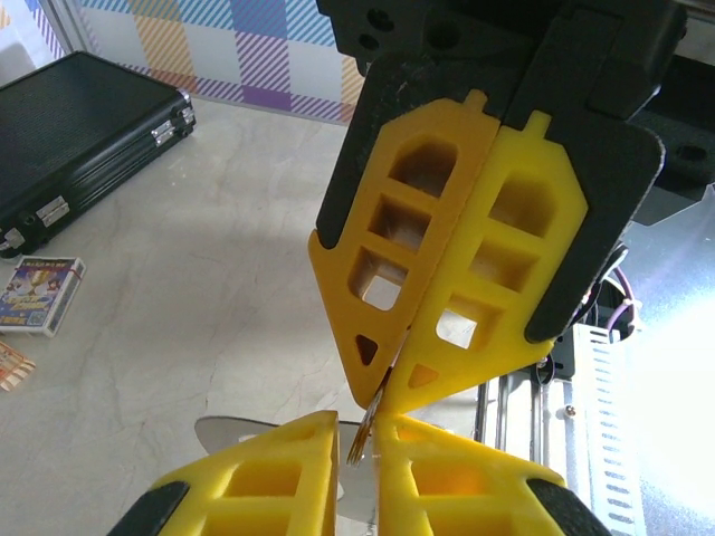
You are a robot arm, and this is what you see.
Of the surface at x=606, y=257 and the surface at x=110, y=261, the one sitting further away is the surface at x=110, y=261.
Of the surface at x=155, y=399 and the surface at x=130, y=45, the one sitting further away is the surface at x=130, y=45.
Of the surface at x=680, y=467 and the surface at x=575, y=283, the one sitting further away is the surface at x=680, y=467.
